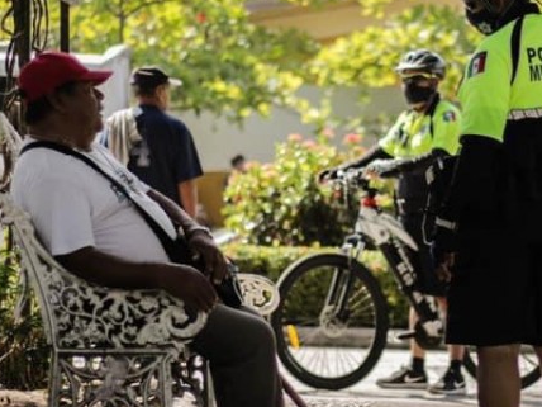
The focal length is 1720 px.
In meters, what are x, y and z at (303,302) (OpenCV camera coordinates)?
(0.19, 0.59, 10.18)

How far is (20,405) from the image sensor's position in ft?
22.8

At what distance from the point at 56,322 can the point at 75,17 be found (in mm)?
19678

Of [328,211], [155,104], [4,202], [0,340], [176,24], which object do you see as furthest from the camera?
[176,24]

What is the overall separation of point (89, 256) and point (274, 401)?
84 cm

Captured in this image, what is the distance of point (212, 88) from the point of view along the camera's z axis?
1048 inches

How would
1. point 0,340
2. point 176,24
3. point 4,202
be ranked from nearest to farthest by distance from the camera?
1. point 4,202
2. point 0,340
3. point 176,24

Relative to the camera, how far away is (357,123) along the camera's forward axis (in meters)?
26.0

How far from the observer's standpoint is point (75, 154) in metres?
5.74

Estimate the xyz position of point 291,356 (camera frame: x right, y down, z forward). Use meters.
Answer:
(0.12, 0.90, 10.12)

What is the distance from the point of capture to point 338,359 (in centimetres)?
1029

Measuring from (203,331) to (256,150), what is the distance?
1021 inches

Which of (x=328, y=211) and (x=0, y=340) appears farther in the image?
(x=328, y=211)

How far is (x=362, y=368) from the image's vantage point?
10.1 metres

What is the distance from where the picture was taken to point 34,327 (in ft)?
22.9

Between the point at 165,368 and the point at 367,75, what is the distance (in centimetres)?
1843

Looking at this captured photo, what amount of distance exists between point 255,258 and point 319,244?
59.3 inches

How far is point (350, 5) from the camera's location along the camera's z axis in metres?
30.8

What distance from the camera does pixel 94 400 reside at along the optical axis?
5.63 m

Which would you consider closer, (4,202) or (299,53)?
(4,202)

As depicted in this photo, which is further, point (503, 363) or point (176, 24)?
point (176, 24)

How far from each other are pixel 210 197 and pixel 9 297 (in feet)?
83.6

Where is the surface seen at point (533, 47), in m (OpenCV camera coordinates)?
(0.87, -0.51, 5.64)
